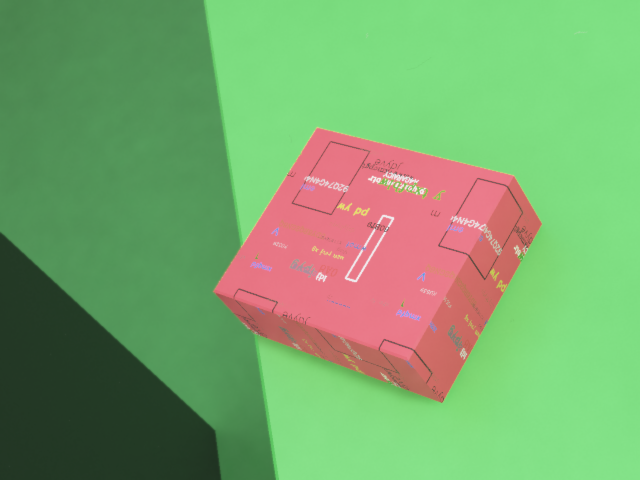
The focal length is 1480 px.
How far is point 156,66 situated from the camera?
1.874 m

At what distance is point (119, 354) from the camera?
1364 mm

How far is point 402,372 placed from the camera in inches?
20.53

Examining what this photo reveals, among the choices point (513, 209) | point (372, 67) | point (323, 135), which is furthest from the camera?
point (372, 67)

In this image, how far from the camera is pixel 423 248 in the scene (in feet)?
1.733

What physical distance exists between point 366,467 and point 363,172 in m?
0.112

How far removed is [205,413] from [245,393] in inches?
1.88

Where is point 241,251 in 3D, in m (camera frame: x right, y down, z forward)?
(-0.030, 0.004, 0.566)

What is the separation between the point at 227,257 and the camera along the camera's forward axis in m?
1.637

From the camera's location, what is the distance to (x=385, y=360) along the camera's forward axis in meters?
0.520

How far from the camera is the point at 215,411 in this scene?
1.525 m

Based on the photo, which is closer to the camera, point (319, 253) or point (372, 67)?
point (319, 253)

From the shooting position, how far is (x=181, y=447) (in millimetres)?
1412

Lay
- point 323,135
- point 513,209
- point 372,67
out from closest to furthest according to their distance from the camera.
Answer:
point 513,209, point 323,135, point 372,67

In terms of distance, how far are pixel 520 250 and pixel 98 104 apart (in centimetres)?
139.5

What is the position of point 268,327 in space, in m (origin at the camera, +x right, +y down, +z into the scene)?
(-0.020, 0.033, 0.565)

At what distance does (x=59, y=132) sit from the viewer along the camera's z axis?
74.25 inches

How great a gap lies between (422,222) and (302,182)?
0.196 ft

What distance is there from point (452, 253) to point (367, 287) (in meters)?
0.033

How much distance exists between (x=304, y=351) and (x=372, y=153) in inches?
3.15

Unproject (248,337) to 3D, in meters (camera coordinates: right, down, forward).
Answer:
(-0.075, 0.103, 1.560)

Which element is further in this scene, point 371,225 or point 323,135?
point 323,135
